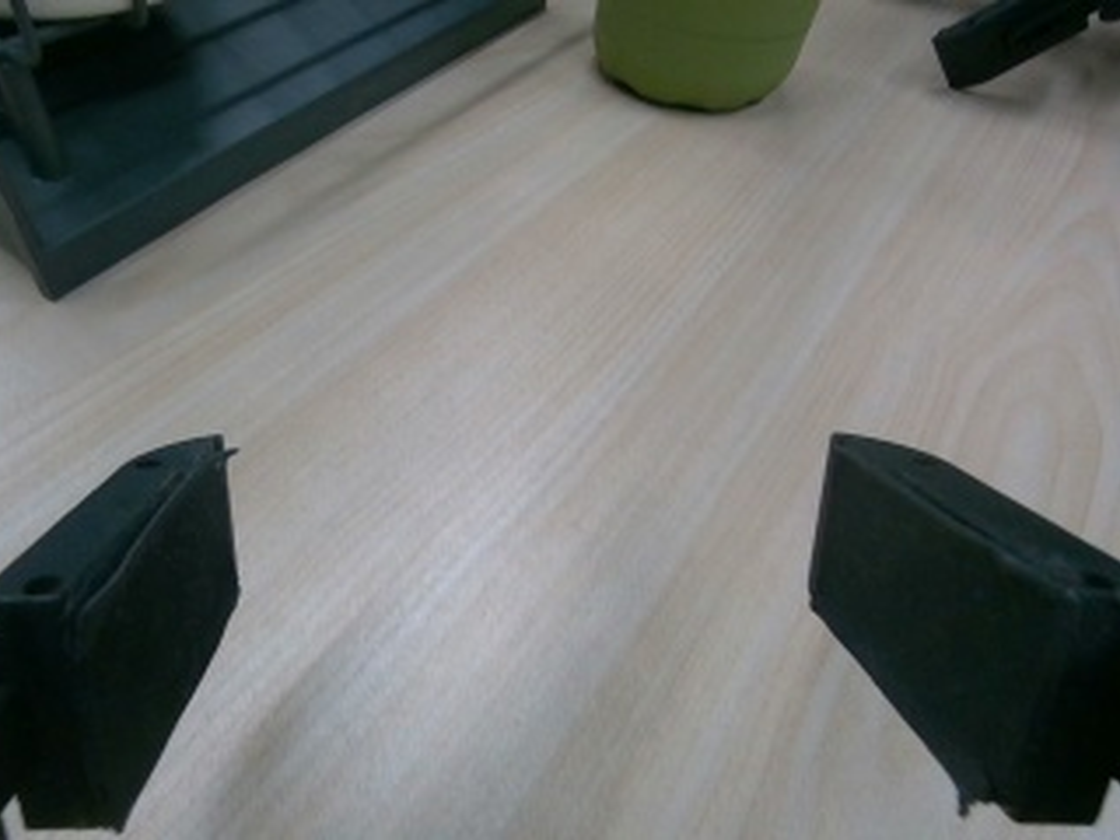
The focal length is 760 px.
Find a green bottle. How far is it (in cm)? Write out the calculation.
Position in the image: (698, 54)
Opposite edges: (600, 56), (796, 56)
Size in the image = 796 - 600 = 196 px
True size ~ 6.2 cm
Depth = focal length * true size / size in the image = 760 * 6.2 / 196 = 24.0 cm
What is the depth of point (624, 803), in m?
0.114
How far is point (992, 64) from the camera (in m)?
0.262
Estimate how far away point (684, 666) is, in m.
0.128
